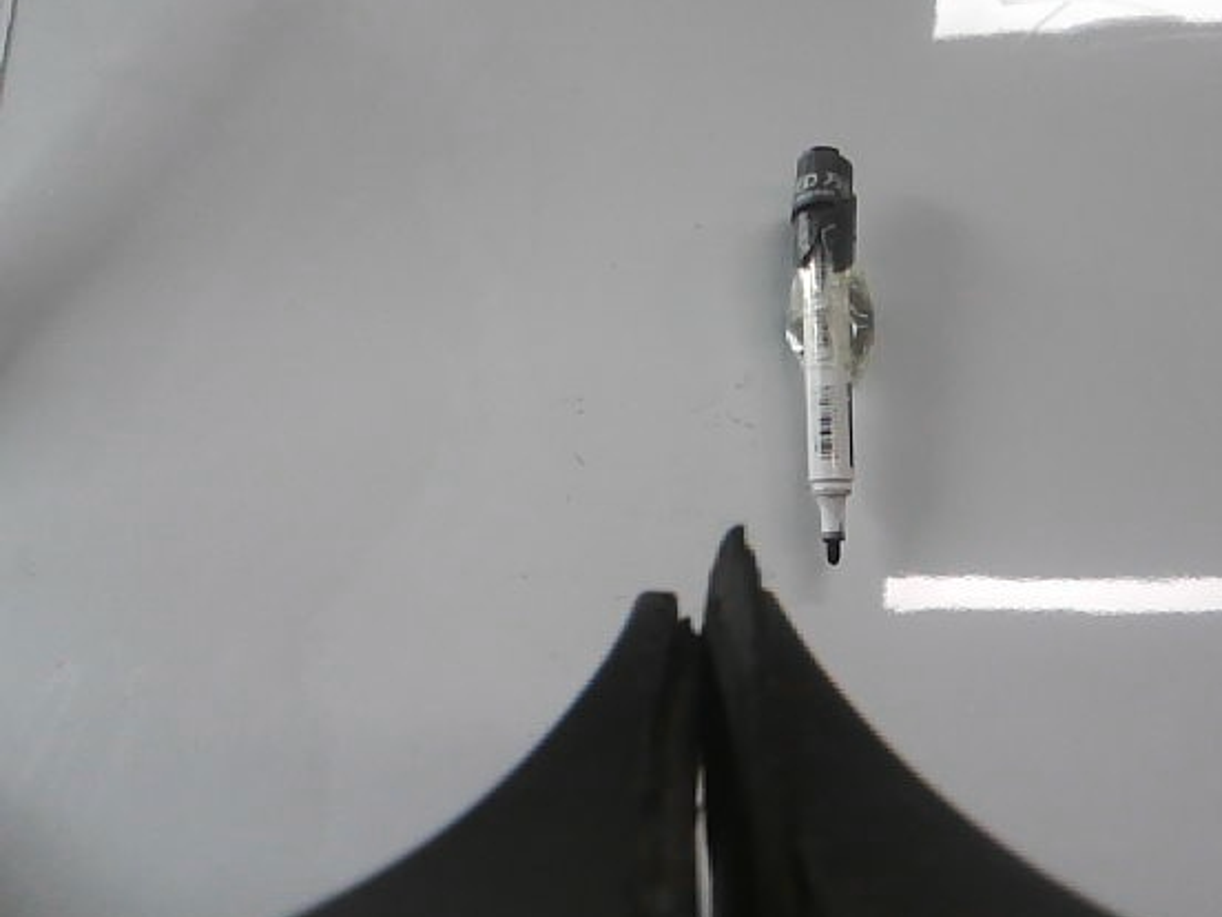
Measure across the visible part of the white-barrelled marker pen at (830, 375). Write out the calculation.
True size ≈ 13.1 cm
Endpoints: (830, 147), (830, 563)
Size in pixels = 563 - 147 = 416 px
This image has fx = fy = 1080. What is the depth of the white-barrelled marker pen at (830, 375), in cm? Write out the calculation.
Distance = focal length × true size / size in pixels = 1080 × 13.1 / 416 = 34.0 cm
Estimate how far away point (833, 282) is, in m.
0.345
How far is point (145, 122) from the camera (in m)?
0.414
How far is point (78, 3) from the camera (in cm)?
42.8
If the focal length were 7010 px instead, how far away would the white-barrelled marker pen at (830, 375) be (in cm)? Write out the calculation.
Distance = focal length × true size / size in pixels = 7010 × 13.1 / 416 = 220.7 cm
